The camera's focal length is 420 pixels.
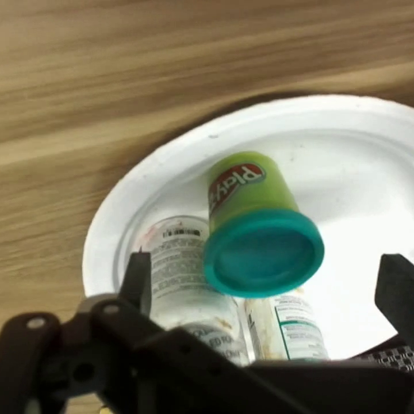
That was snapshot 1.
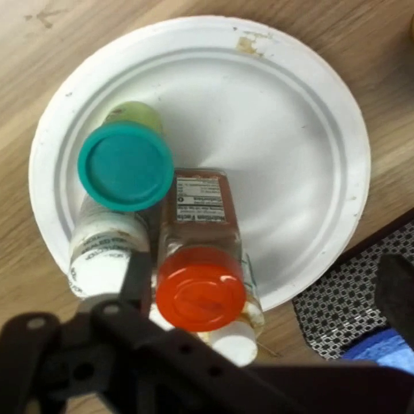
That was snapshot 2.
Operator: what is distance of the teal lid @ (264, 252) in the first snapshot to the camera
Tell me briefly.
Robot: Roughly 177 millimeters.
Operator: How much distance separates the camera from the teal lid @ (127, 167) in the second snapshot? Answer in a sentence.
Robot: It's 225 millimeters away.
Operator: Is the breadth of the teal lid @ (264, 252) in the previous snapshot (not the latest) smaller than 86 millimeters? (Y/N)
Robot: Y
